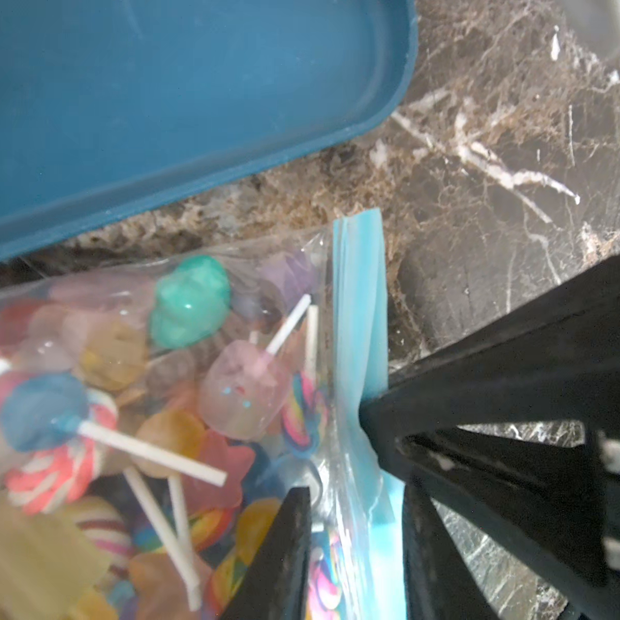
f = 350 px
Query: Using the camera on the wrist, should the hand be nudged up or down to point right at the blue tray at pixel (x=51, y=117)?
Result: Up.
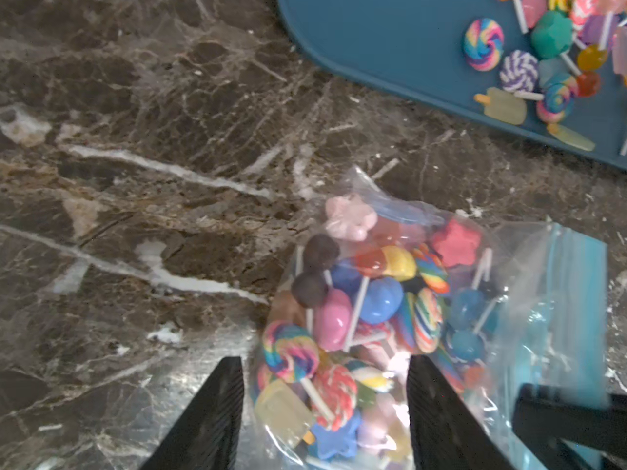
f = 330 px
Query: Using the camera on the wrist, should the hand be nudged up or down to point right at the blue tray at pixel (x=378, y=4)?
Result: Up.
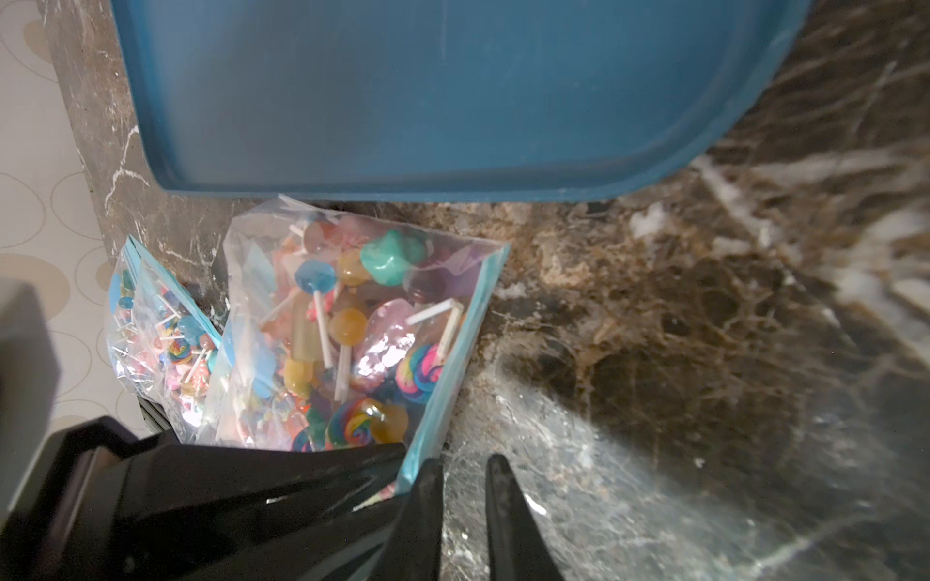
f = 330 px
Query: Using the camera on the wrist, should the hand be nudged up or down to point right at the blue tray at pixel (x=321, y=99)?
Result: Up.
